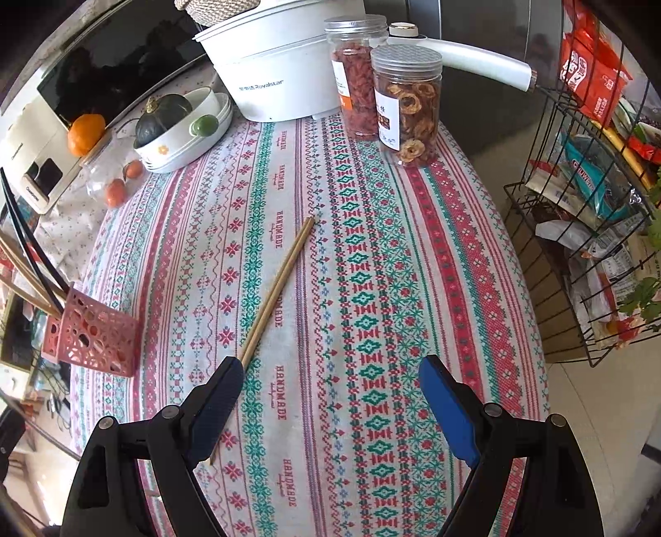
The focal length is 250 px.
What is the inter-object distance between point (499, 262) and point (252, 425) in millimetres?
232

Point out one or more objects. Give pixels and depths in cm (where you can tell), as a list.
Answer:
- squash [160,118]: 23.4 cm
- basket [93,334]
- white electric pot [268,70]
- wire rack [578,214]

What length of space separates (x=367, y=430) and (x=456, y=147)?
0.953 ft

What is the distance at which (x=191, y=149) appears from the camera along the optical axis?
0.900ft

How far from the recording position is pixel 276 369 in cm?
18.0

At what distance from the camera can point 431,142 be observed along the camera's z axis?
7.81 inches

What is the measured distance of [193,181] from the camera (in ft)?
0.94

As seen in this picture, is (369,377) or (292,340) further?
(292,340)

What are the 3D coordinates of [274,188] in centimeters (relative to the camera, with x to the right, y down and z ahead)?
(-6.0, -10.7, 24.7)

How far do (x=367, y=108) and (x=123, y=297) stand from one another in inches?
14.05

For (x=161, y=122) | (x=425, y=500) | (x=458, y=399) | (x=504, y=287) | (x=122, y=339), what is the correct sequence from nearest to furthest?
(x=458, y=399) < (x=425, y=500) < (x=504, y=287) < (x=122, y=339) < (x=161, y=122)

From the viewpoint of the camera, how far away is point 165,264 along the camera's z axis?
243 mm

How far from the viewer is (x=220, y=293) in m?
0.21

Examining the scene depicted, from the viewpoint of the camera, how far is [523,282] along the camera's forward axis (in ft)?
0.55

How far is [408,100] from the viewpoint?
15.5cm

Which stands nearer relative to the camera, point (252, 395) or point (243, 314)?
point (252, 395)

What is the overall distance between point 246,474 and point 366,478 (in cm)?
9.1

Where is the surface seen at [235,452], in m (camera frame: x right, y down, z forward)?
(-0.076, 0.126, 0.159)
